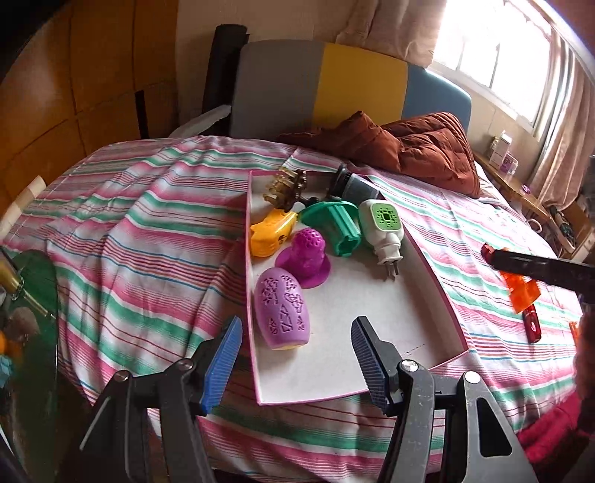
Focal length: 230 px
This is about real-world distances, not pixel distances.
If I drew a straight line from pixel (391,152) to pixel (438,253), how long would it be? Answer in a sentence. As the crow flies, pixel (391,152) to pixel (438,253) is 0.253 m.
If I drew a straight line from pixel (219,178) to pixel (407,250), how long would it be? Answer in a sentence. As the crow flies, pixel (219,178) to pixel (407,250) is 0.308 m.
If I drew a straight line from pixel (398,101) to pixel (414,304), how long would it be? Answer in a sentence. As the crow flies, pixel (398,101) to pixel (414,304) is 0.955 m.
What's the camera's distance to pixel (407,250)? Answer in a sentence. Relative to the camera, pixel (407,250) sits at a depth of 0.253 m.
